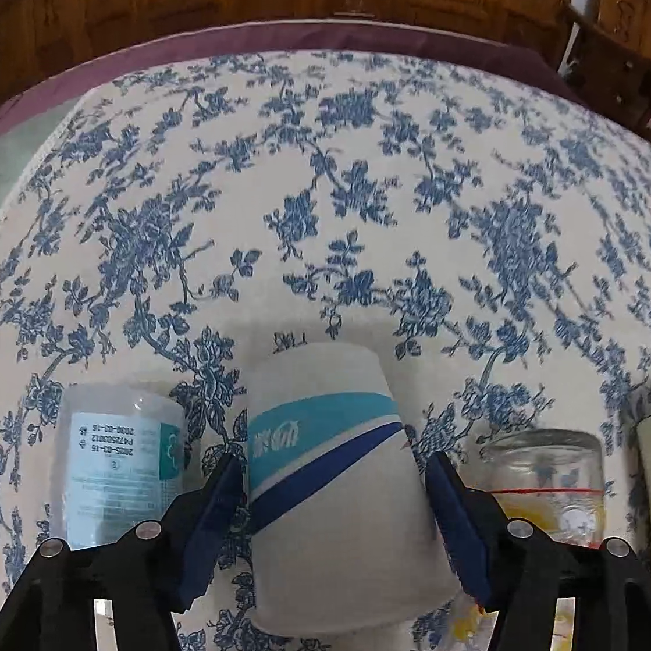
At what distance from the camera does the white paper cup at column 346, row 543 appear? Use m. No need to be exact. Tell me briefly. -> I'd estimate 0.08 meters.
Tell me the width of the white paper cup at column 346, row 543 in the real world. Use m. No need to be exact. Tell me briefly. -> It's about 0.05 meters across.
